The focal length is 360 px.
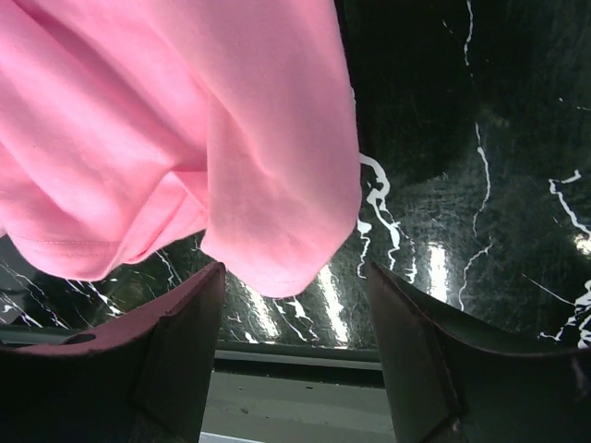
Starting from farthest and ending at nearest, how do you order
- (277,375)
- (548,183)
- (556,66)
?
1. (277,375)
2. (548,183)
3. (556,66)

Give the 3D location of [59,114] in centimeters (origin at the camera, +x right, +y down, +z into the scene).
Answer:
(-10.3, -4.7, 15.3)

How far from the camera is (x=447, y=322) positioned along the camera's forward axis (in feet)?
0.280

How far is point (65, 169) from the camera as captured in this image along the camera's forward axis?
0.167m

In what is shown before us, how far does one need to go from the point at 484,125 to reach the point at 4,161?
0.699 feet

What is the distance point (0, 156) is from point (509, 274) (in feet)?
0.819

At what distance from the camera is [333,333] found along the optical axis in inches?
9.29

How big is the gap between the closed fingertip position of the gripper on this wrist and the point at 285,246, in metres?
0.018

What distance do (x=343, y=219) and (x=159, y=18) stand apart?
10.0 cm

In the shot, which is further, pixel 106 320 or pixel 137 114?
pixel 106 320

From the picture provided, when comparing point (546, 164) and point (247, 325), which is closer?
point (546, 164)

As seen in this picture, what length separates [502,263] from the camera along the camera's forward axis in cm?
17.2

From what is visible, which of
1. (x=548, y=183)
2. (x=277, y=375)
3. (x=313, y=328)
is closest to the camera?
(x=548, y=183)

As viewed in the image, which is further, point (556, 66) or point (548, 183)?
point (548, 183)

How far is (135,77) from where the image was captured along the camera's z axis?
0.148 metres

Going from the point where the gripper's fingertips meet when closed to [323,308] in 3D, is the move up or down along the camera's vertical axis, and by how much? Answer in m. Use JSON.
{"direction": "down", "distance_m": 0.032}

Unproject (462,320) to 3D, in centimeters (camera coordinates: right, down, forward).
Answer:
(3.9, 2.3, 8.7)

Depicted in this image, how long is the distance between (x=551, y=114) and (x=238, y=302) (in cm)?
19.5

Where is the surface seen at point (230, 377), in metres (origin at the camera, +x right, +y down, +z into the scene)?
(-0.058, 0.128, 0.304)

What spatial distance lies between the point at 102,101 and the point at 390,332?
0.144 m

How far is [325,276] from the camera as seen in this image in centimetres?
20.6

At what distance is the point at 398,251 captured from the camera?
0.600ft

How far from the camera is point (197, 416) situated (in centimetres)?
11.1

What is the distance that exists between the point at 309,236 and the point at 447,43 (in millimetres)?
89

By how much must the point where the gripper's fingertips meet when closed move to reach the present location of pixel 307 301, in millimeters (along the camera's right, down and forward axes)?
(7, 27, 74)

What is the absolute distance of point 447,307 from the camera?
96mm

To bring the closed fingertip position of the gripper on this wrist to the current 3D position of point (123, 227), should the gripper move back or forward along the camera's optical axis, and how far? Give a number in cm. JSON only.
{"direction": "forward", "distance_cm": 3.7}
